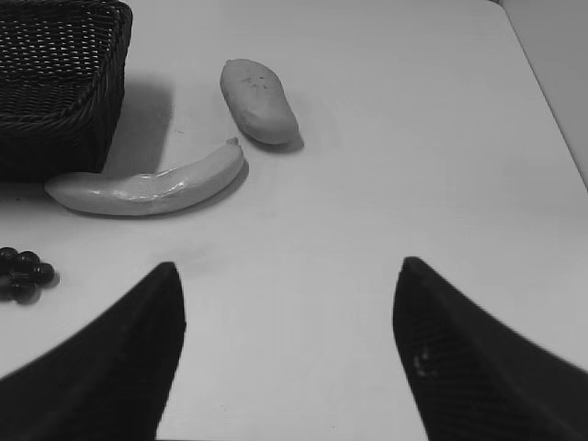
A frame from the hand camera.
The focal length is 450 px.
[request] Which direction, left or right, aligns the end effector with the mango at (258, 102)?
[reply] Confirmed: left.
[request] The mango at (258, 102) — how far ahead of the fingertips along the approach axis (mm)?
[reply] Roughly 343 mm.
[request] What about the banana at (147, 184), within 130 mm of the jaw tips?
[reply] No
